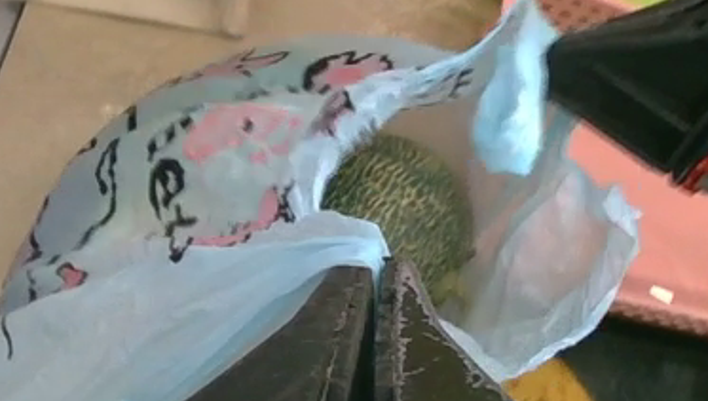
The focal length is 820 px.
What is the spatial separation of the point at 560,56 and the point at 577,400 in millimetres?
280

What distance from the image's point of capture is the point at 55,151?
1.653 ft

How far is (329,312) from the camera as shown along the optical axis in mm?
112

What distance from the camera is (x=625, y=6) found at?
55.3cm

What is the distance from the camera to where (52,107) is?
50.9 cm

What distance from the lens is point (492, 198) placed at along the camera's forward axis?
0.34m

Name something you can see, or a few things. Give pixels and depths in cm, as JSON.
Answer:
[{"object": "round green melon", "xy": [412, 206], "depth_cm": 33.5}]

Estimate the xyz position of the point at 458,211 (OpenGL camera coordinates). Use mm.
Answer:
(44, -4, -341)

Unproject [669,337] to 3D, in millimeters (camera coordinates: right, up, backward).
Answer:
(232, -100, -589)

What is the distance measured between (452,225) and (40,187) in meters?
0.28

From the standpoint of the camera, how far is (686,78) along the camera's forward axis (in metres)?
0.32

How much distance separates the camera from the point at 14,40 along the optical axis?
51.2 centimetres

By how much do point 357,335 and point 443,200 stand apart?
238mm

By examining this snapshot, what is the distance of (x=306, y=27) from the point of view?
0.57 m

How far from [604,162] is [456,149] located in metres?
0.30
